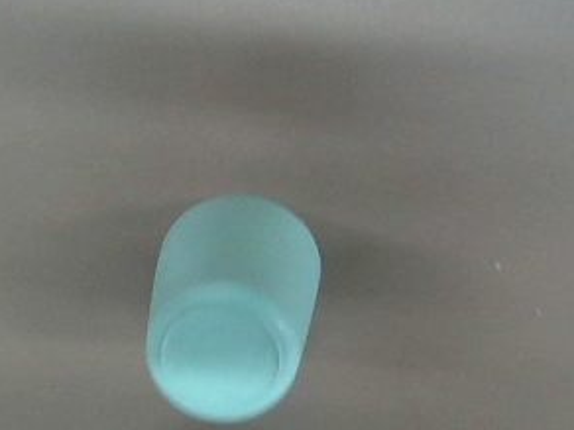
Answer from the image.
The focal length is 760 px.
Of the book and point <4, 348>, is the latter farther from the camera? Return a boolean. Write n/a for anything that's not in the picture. n/a
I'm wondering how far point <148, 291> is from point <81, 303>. 1.3 inches.
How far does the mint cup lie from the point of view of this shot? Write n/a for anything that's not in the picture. 10.5 inches.
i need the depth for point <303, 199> 13.6 inches.
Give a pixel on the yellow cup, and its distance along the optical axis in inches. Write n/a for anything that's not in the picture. n/a
